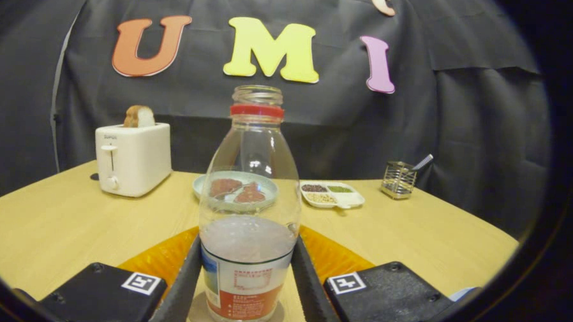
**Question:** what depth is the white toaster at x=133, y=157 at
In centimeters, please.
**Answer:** It's about 32.0 cm away.

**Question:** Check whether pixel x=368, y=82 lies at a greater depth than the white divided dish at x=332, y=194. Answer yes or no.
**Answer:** yes

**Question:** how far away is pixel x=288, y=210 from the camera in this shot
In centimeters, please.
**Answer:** 11.0 cm or so.

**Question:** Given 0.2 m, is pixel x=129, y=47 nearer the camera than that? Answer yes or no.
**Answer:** no

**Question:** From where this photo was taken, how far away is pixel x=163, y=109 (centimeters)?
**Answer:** Maybe 57.1 cm.

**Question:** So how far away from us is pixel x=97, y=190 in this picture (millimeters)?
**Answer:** 336 mm from the camera.

